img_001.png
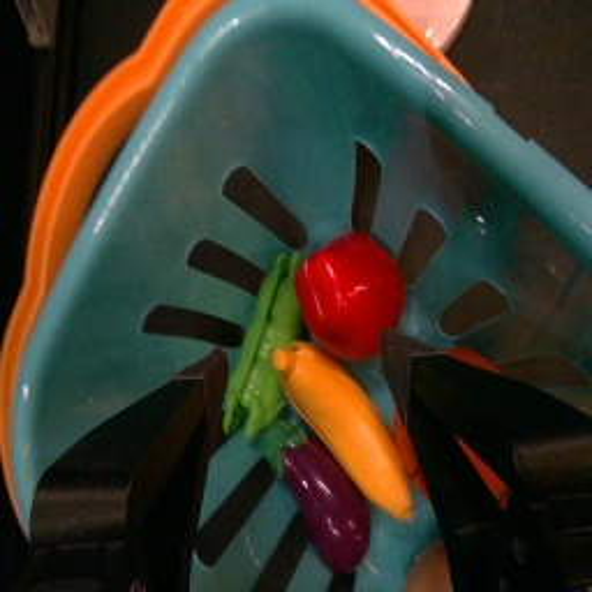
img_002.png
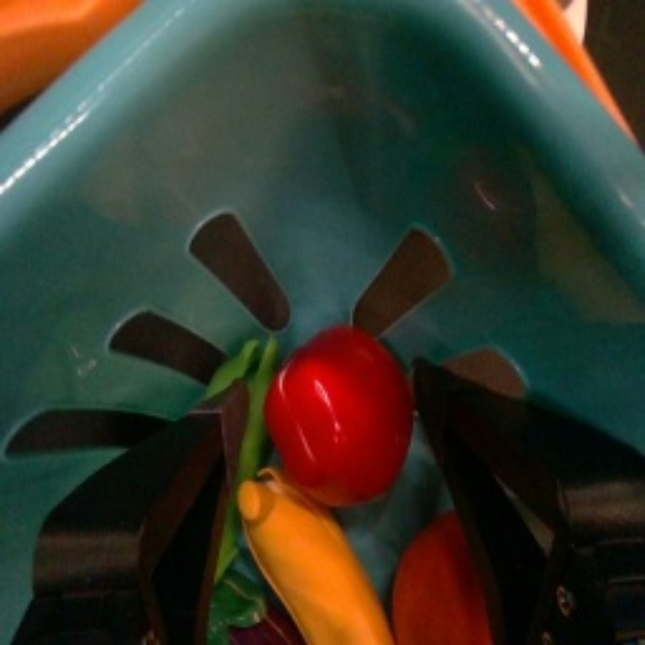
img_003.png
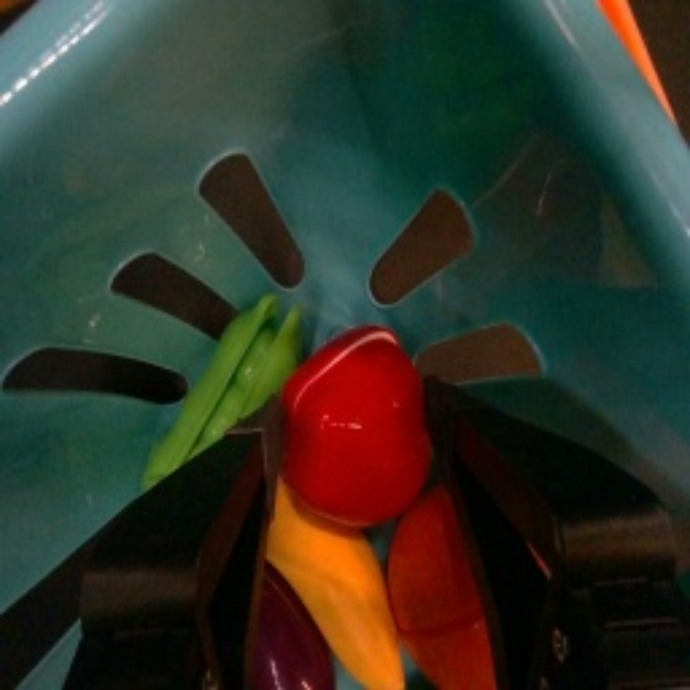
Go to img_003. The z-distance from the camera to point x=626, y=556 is 7.1 cm.
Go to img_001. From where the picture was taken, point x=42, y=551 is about 6.8 cm away.
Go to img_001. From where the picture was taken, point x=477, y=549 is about 9.9 cm away.
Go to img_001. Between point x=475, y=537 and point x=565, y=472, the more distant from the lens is point x=475, y=537.
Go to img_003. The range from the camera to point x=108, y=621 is 6.8 cm.
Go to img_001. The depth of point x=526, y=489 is 7.1 cm.
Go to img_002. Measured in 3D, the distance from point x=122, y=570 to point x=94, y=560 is 0.5 cm.
